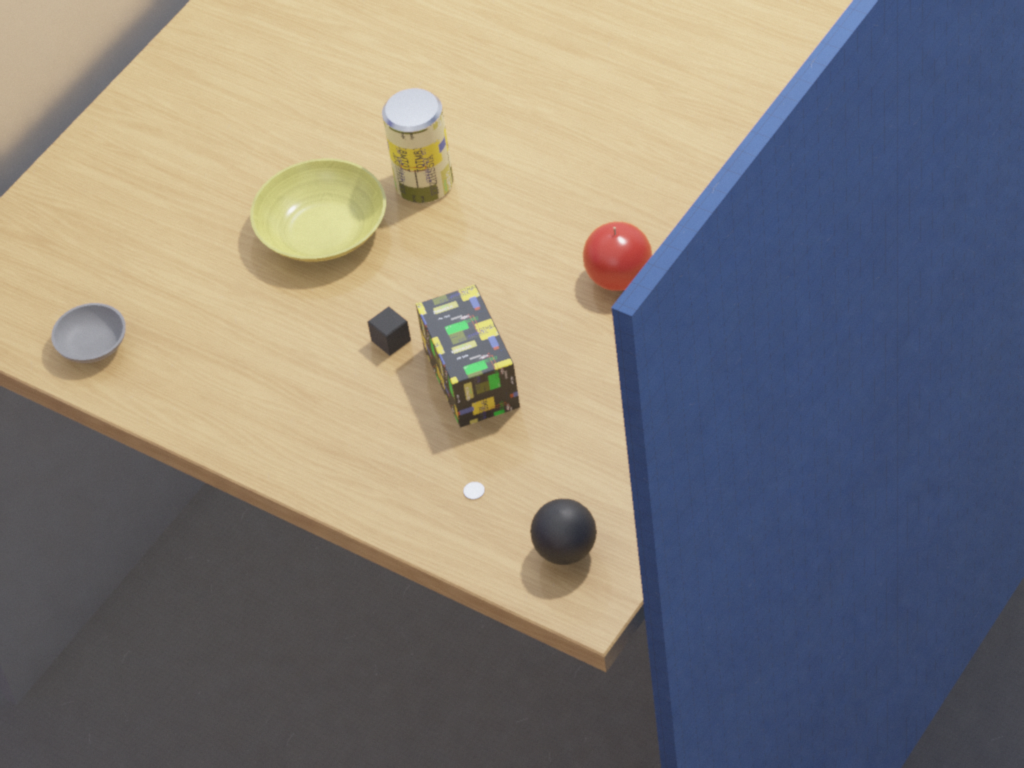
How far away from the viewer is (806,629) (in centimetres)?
324.0

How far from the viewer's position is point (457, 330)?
3.184 m

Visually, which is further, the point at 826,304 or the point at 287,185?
the point at 287,185

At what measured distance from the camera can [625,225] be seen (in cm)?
326.6

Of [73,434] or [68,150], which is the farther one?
[73,434]

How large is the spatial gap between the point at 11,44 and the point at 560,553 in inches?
35.92

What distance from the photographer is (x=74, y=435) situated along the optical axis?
384.2 cm

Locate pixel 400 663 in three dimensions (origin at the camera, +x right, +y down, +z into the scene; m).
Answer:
(-0.144, 0.361, 3.948)

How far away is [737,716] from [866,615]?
31.7cm

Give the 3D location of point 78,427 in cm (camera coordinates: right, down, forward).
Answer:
(-54.6, 5.5, 384.3)

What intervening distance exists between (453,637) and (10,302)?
2.859 ft

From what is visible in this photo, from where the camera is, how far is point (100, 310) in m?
3.327

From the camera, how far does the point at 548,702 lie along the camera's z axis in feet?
12.753

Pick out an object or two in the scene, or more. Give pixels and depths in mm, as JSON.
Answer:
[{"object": "box", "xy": [468, 355], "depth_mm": 3160}, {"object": "coin", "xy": [474, 490], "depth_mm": 3136}]

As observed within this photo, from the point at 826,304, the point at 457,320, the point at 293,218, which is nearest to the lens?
the point at 826,304

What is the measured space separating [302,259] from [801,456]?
0.634 m

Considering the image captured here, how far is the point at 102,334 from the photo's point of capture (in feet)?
10.896

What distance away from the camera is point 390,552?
121.94 inches
